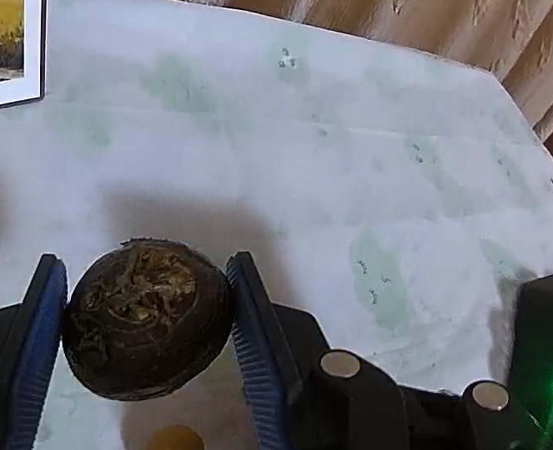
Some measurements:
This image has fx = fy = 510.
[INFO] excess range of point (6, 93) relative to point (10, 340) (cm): 19.0
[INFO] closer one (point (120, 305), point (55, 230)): point (120, 305)
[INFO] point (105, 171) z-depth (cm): 28.7
